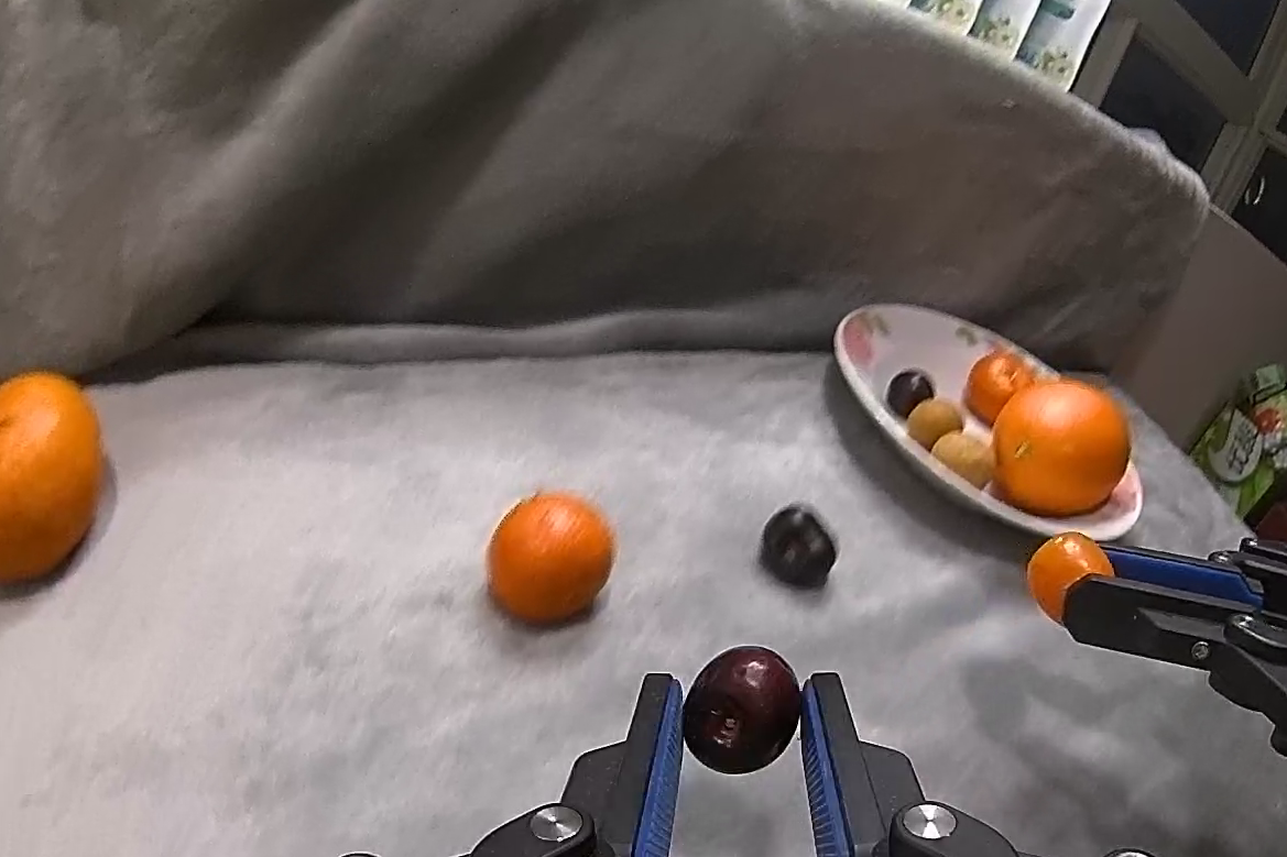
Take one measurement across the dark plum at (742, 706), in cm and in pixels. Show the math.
True size ~ 2.4 cm
Edges: (712, 768), (771, 651)
Size in pixels = sqrt((771 - 712)**2 + (768 - 651)**2) = 131 px
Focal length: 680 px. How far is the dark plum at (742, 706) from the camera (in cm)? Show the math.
Distance from the camera = focal length * true size / size in pixels = 680 * 2.4 / 131 = 12.5 cm
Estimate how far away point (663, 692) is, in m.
0.11
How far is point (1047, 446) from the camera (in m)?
0.27
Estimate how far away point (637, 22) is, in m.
0.21
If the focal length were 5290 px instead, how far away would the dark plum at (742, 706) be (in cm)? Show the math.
Distance from the camera = focal length * true size / size in pixels = 5290 * 2.4 / 131 = 96.9 cm
